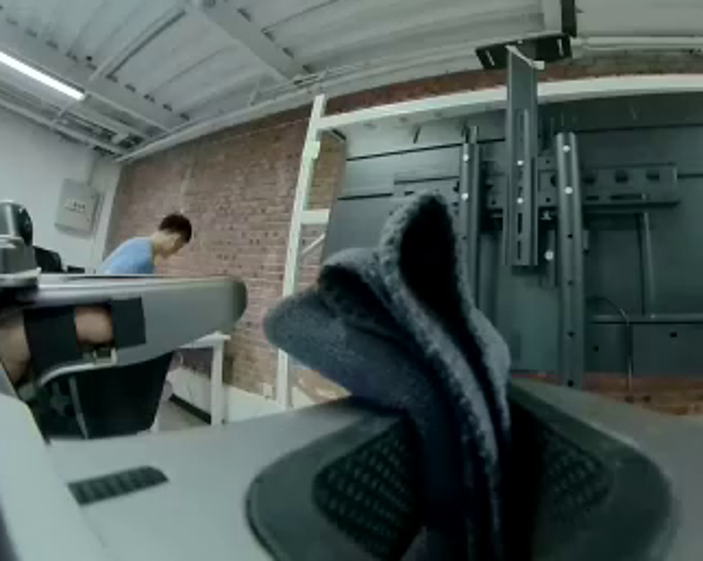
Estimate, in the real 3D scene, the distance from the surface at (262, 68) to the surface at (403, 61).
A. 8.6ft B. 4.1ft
B

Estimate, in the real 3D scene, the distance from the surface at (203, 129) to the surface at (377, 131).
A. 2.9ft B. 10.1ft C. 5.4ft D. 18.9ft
B

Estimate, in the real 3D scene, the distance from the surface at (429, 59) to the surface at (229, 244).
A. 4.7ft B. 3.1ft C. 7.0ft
C

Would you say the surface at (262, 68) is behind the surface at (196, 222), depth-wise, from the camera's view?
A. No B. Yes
A

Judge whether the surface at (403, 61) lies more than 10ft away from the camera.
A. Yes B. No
B

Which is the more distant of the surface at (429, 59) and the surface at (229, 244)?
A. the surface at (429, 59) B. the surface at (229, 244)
B

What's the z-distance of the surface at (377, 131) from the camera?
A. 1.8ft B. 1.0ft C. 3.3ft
C

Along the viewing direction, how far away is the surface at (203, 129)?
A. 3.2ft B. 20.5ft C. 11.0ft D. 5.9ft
C

